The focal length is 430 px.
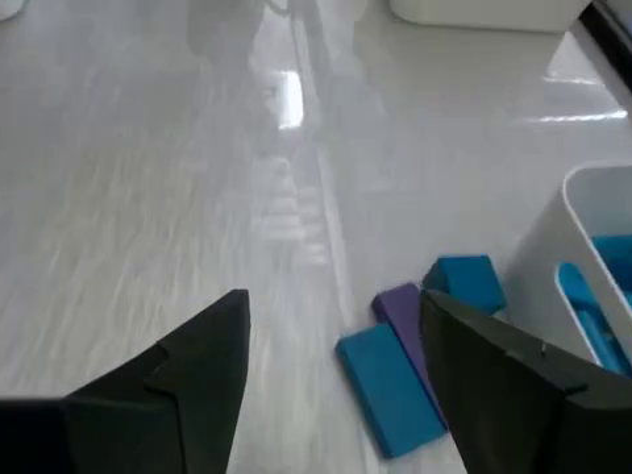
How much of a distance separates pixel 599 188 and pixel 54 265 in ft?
1.073

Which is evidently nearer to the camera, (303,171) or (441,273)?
(441,273)

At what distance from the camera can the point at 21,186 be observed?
0.265 metres

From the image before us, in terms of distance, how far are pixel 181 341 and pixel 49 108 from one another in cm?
30.9

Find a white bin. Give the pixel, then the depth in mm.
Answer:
[554,257], 209 mm

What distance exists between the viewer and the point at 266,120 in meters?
0.323

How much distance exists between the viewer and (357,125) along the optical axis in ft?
1.088

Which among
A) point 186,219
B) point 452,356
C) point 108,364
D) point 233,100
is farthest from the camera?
point 233,100

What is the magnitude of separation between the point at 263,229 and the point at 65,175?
13.9 cm

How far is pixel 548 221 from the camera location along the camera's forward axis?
217mm

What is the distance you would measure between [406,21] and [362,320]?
312 mm

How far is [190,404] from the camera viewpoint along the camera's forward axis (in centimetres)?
6.2

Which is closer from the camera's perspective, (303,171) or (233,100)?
(303,171)

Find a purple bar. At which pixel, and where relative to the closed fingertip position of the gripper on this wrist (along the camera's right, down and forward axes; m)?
[404,320], offset (0.044, 0.026, 0.123)

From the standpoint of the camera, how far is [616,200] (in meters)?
0.276

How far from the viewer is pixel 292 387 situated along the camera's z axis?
22.2cm

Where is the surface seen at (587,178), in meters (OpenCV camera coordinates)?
(0.156, -0.034, 0.255)

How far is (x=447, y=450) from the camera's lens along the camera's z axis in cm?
21.5

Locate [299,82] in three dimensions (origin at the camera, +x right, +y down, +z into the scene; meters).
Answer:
(-0.014, -0.127, 0.351)
